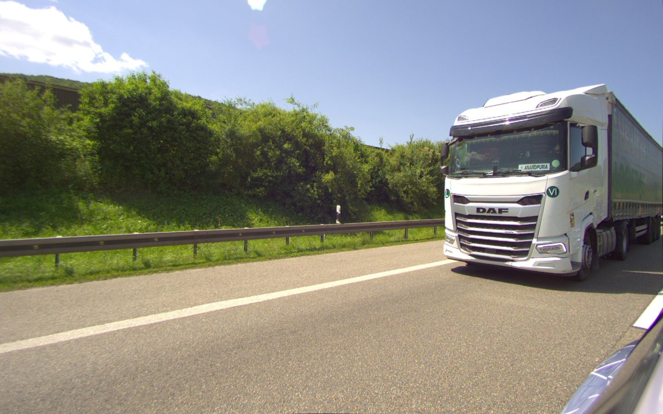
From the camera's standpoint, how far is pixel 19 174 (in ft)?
32.0

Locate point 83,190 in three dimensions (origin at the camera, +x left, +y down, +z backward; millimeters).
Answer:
(7508, -374, -10565)

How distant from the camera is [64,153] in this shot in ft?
36.9

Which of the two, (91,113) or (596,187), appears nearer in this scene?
(596,187)

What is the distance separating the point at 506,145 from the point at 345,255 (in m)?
4.75

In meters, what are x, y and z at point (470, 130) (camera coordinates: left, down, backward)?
(-2.99, -1.45, -7.12)

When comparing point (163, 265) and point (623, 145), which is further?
point (623, 145)

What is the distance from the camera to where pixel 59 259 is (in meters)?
6.80

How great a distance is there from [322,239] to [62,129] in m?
8.80

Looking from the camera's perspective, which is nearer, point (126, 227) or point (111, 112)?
point (126, 227)

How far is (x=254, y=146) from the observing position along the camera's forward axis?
46.4 ft

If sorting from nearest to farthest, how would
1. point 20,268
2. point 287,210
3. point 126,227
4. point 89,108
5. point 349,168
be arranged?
point 20,268, point 126,227, point 89,108, point 287,210, point 349,168

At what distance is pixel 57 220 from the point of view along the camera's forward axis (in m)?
9.15

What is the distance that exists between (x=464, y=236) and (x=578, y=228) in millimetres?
1940

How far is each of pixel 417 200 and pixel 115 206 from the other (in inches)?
572

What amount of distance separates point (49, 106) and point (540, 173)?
13224 millimetres

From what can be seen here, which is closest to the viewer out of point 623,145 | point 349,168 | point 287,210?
point 623,145

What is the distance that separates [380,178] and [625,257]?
11.0 m

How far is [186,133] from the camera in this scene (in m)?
12.1

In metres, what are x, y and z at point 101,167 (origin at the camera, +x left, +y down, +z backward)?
(7.29, -1.11, -11.07)

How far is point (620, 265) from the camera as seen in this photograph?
8.00 meters

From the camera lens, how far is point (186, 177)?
12.6 metres

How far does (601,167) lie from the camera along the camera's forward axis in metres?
7.08
